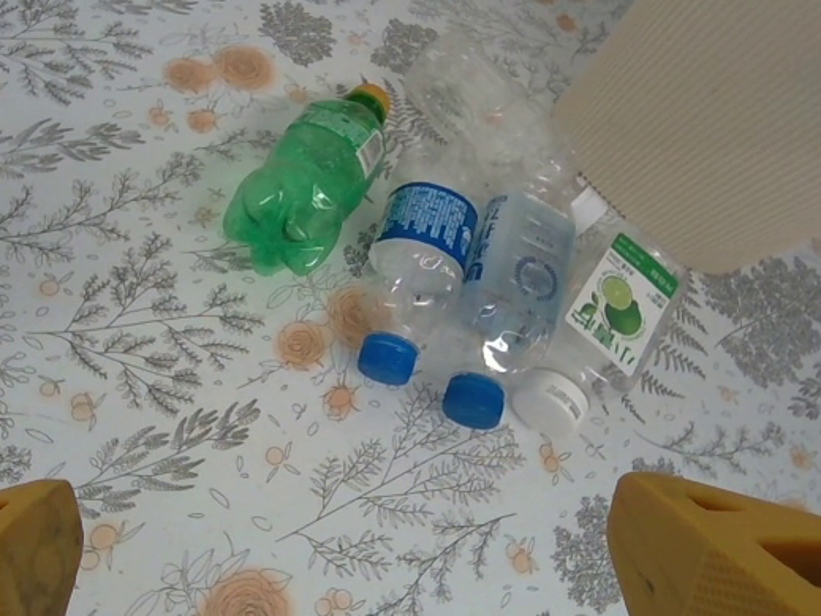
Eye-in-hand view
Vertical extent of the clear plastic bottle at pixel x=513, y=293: 55 mm
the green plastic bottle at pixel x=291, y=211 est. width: 55 mm
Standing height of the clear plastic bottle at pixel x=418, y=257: 58 mm
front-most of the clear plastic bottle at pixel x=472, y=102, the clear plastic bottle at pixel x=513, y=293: the clear plastic bottle at pixel x=513, y=293
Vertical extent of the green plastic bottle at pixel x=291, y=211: 67 mm
